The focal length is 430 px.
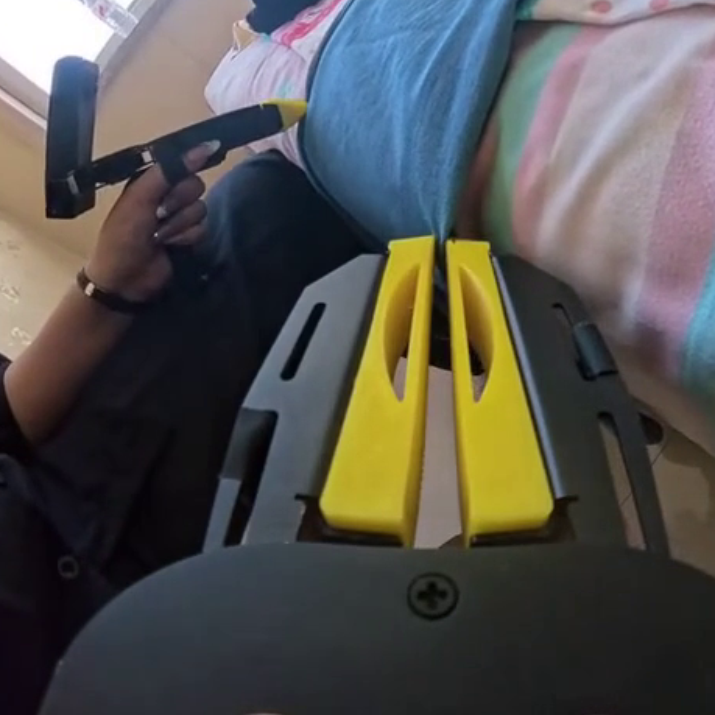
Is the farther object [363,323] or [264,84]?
[264,84]

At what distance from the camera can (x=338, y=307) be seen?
98 millimetres

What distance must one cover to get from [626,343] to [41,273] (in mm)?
1598

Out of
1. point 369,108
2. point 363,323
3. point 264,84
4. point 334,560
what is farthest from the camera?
point 264,84

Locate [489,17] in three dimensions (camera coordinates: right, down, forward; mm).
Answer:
(55, -148, 146)

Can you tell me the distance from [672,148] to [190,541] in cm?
35.0

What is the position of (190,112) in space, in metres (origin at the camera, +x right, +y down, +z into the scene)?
(-0.612, -0.804, 1.307)

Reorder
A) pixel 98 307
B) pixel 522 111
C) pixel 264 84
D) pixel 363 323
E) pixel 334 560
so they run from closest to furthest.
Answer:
pixel 334 560
pixel 363 323
pixel 522 111
pixel 98 307
pixel 264 84

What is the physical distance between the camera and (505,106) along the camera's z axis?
151 millimetres

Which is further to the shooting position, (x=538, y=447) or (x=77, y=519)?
(x=77, y=519)

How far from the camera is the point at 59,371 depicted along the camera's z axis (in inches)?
13.06

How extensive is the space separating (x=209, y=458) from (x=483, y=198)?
26.7 cm

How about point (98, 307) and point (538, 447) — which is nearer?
point (538, 447)

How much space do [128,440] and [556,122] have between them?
345 mm

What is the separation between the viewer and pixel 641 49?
0.099 meters

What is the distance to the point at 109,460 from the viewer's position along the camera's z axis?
31.0cm

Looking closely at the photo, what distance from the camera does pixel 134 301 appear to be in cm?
33.4

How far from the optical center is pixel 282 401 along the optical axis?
8.2cm

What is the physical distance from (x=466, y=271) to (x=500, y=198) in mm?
75

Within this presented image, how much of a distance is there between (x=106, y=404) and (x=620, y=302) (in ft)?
1.191

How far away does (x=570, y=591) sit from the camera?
4.8cm

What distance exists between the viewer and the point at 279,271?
38.6cm

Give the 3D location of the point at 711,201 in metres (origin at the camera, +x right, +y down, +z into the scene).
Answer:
(0.094, -0.038, 0.086)
